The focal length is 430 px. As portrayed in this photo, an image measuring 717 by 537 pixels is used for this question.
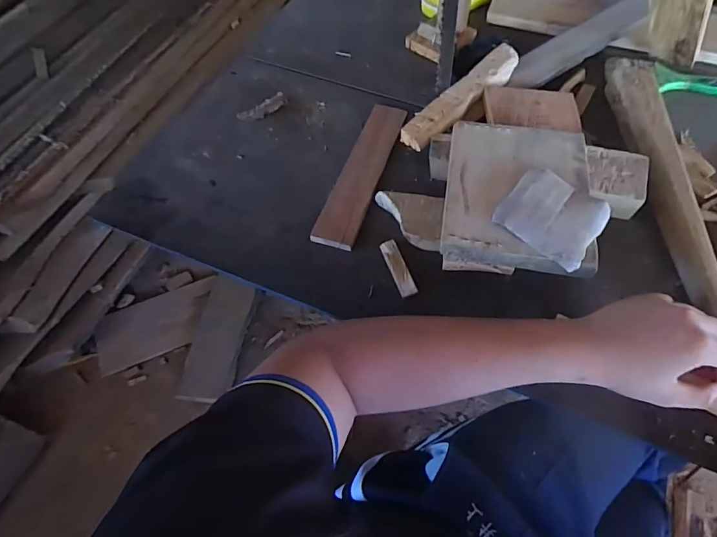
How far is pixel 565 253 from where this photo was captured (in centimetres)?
37.9

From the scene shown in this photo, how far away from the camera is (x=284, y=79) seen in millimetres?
629

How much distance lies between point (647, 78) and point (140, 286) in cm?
123.2

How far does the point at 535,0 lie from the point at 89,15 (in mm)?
969

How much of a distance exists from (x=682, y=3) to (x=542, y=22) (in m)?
0.226

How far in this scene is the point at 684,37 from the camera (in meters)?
0.494

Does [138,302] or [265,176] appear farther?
[138,302]

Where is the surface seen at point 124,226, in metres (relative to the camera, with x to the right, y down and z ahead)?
(-0.272, -0.049, 0.535)

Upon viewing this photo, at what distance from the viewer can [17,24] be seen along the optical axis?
93.4 cm

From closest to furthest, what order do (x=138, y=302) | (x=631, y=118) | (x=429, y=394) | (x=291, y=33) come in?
(x=429, y=394), (x=631, y=118), (x=291, y=33), (x=138, y=302)

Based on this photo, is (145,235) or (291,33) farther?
(291,33)

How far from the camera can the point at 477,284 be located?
1.497 feet

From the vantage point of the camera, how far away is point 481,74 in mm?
543

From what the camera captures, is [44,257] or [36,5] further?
[44,257]

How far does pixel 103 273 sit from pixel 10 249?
0.190 metres

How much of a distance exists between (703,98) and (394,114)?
0.435 metres

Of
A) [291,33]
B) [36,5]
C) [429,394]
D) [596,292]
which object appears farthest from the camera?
[36,5]

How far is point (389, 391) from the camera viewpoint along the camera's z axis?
0.376m

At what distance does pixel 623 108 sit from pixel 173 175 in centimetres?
57.1

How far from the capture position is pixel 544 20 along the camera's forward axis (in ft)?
2.053

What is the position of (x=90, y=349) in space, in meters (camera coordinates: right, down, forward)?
(-0.686, 0.209, 1.189)

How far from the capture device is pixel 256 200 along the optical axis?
0.542 m

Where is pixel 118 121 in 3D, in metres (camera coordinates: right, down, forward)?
(-0.603, -0.373, 1.161)
